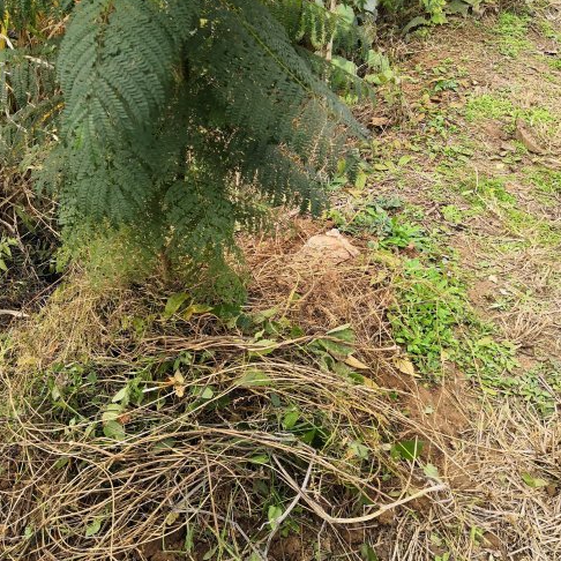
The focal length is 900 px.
| the small rock @ [329, 248] len | 18 centimeters |
| the small rock @ [329, 248] depth from viewpoint | 280 centimeters |
